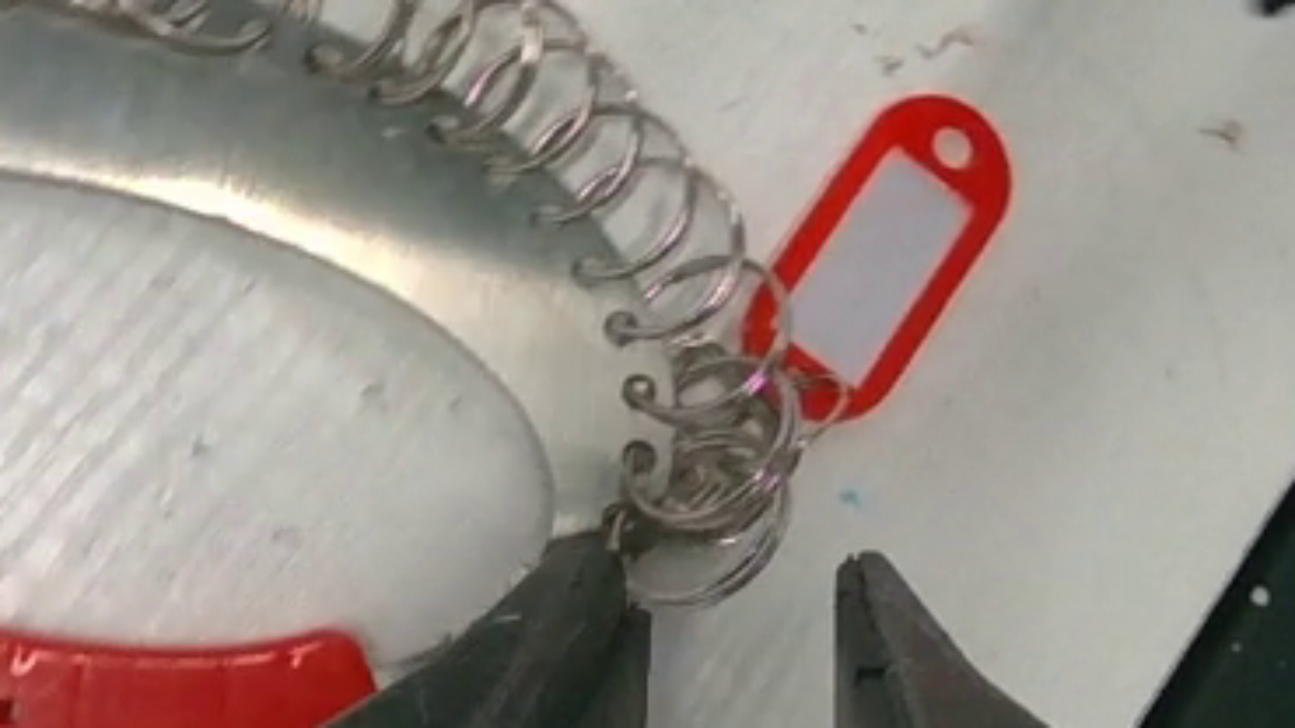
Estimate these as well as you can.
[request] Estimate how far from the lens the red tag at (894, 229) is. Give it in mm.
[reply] 202 mm
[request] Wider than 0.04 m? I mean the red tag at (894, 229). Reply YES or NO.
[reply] NO
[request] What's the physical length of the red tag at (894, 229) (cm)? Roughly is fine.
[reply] 4 cm
